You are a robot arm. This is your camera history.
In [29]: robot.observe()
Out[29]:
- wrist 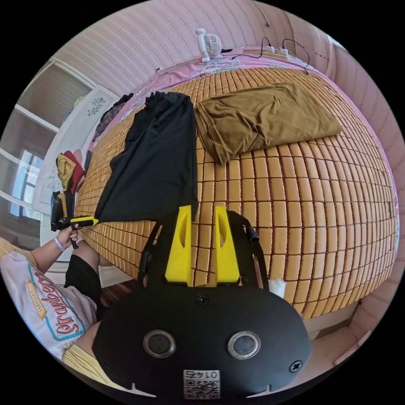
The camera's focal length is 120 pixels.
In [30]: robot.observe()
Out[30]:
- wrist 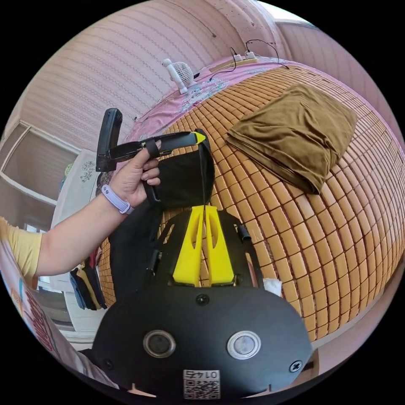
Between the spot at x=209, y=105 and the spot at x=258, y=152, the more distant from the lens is the spot at x=209, y=105.
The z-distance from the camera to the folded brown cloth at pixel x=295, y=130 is 6 inches.
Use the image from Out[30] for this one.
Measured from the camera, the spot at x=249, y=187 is 9 inches away.
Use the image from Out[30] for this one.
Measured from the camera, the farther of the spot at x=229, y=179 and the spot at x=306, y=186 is the spot at x=229, y=179.
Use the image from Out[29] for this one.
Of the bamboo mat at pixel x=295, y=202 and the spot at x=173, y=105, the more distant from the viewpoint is the spot at x=173, y=105.
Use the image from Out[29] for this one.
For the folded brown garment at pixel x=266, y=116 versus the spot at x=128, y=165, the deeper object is the spot at x=128, y=165.
